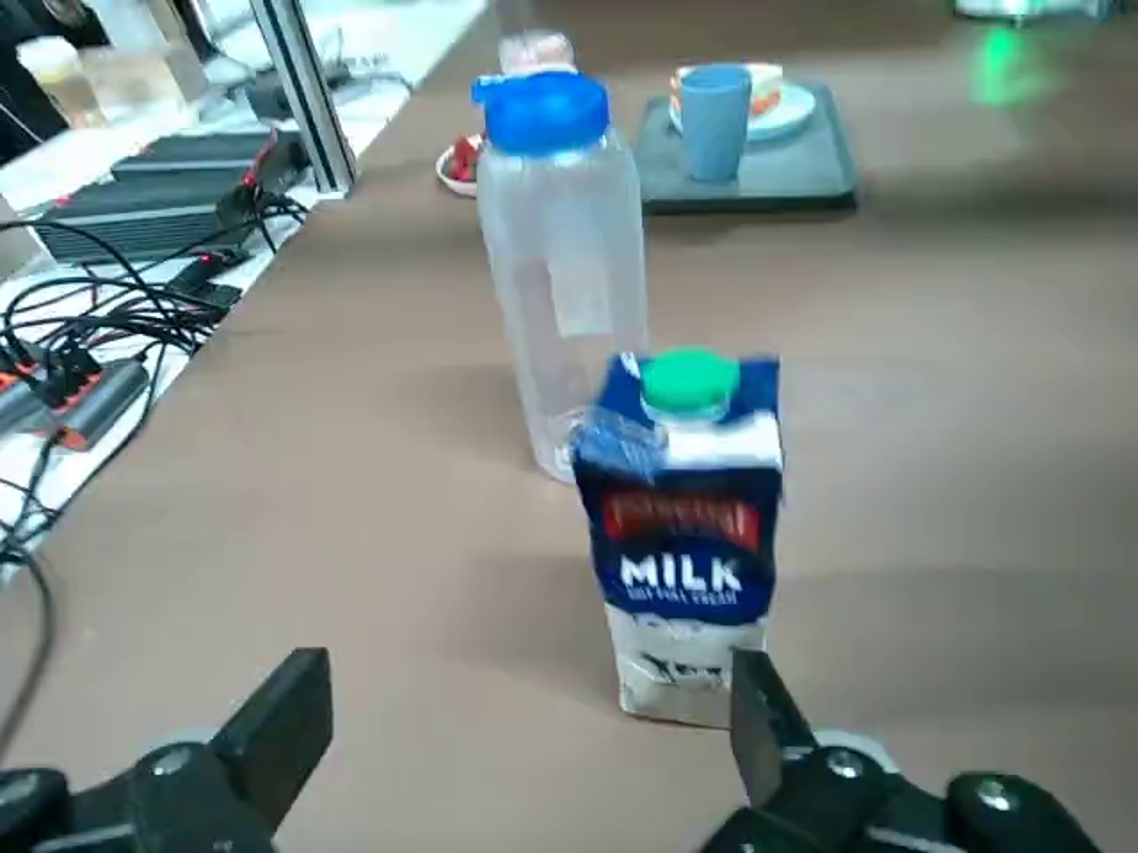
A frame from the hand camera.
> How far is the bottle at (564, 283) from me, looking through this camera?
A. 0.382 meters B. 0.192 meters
A. 0.382 meters
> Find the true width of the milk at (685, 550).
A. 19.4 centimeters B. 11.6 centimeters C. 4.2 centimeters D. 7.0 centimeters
D. 7.0 centimeters
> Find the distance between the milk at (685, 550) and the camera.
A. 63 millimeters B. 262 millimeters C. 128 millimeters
B. 262 millimeters
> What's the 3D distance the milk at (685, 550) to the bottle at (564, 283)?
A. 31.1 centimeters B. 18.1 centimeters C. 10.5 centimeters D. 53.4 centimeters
B. 18.1 centimeters
